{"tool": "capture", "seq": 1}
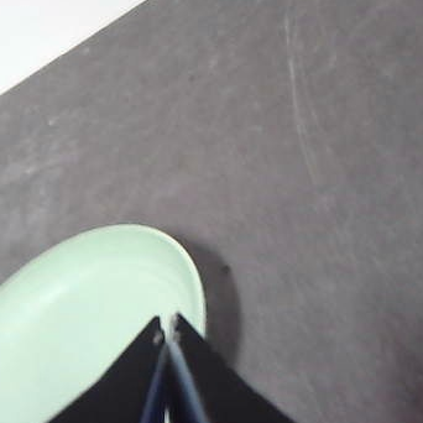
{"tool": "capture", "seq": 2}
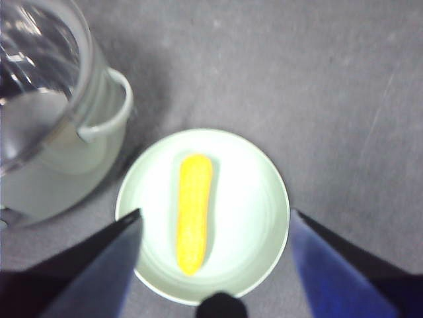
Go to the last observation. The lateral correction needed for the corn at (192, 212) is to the left.
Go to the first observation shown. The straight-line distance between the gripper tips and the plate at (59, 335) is 0.23 metres.
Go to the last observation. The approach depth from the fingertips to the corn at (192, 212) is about 0.17 metres.
